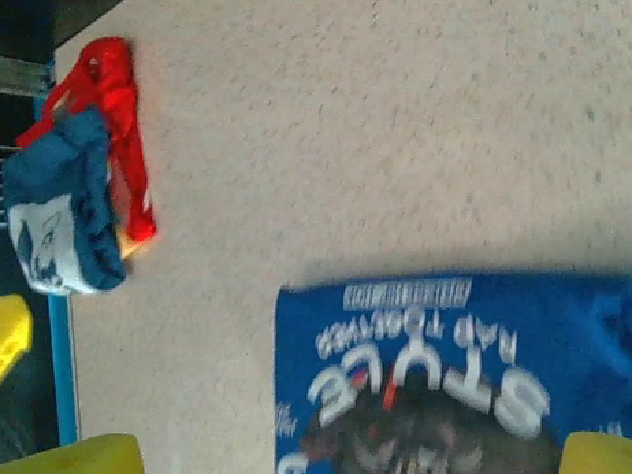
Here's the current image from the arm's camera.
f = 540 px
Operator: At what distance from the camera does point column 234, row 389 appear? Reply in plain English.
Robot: In this image, the depth of point column 234, row 389 is roughly 19 inches.
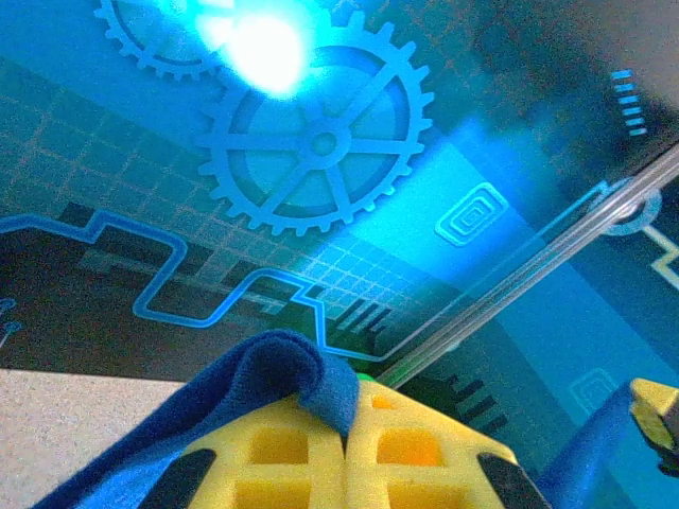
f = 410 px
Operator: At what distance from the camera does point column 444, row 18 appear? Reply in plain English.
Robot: In this image, the depth of point column 444, row 18 is roughly 17 inches.
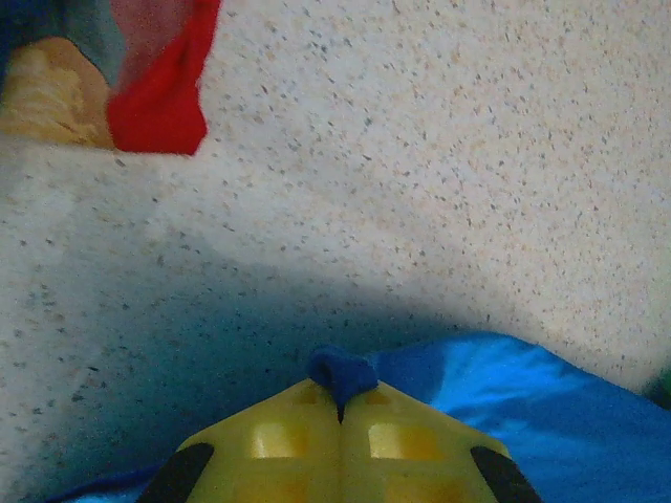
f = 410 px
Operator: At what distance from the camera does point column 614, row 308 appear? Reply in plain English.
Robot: In this image, the depth of point column 614, row 308 is roughly 12 inches.
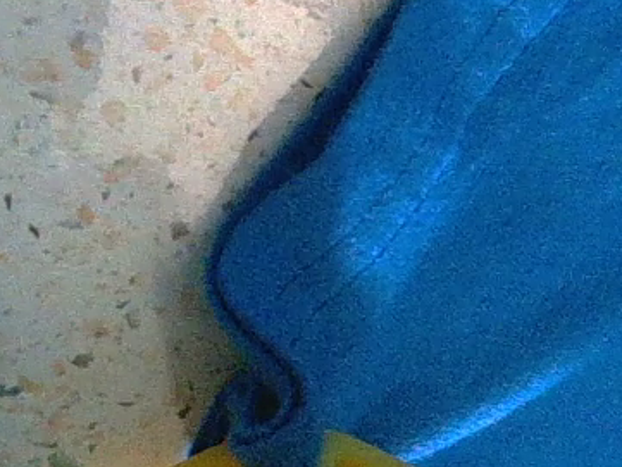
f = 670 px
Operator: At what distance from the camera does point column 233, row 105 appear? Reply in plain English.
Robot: In this image, the depth of point column 233, row 105 is roughly 3 inches.
